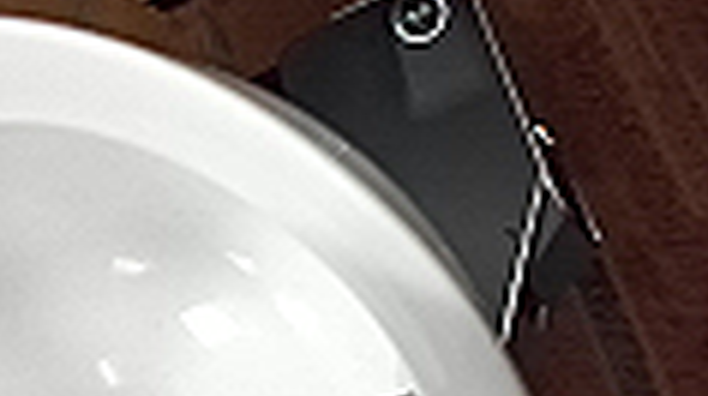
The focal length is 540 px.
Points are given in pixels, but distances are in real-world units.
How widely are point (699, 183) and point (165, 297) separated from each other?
70.3 cm

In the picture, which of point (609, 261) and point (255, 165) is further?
point (609, 261)

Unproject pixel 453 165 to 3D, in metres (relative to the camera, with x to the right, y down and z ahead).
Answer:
(0.096, -0.032, 0.525)

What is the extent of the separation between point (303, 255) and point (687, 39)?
2.348 feet

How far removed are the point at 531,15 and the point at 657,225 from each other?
1.083 ft

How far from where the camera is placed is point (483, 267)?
0.494 meters

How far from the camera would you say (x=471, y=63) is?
1.758 ft

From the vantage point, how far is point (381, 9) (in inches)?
23.03

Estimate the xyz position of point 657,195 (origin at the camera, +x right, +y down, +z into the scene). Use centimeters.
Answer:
(38.6, -0.4, 68.8)

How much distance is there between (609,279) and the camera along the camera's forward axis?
0.706 m

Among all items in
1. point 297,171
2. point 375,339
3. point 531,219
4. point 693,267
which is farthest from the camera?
point 693,267

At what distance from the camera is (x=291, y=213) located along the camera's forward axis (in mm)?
123

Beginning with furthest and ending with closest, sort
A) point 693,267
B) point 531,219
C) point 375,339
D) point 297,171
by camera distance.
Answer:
point 693,267
point 531,219
point 375,339
point 297,171

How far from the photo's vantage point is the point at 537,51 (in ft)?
2.460

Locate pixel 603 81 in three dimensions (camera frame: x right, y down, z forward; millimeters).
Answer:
(332, -156, 716)

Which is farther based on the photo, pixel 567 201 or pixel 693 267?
pixel 693 267

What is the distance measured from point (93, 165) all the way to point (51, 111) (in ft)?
0.070

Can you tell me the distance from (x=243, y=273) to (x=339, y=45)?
19.37 inches

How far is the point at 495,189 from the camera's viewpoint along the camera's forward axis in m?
0.504

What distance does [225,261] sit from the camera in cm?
16.2

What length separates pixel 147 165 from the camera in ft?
0.494

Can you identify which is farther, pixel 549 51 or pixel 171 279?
pixel 549 51

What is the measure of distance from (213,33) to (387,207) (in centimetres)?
97.4
